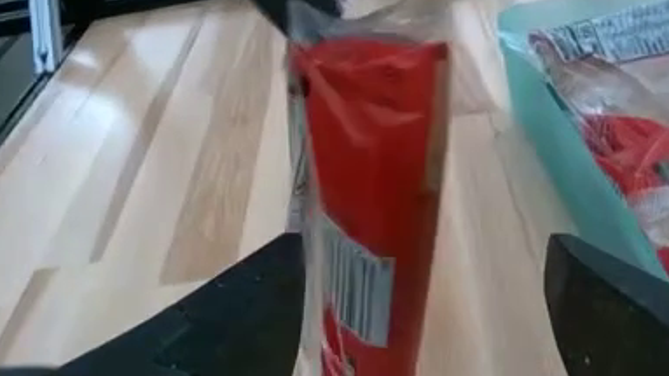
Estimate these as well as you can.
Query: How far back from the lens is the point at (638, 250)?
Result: 21.7 centimetres from the camera.
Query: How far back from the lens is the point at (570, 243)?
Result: 9.8 centimetres from the camera.
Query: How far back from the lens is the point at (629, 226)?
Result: 22.1 centimetres from the camera.
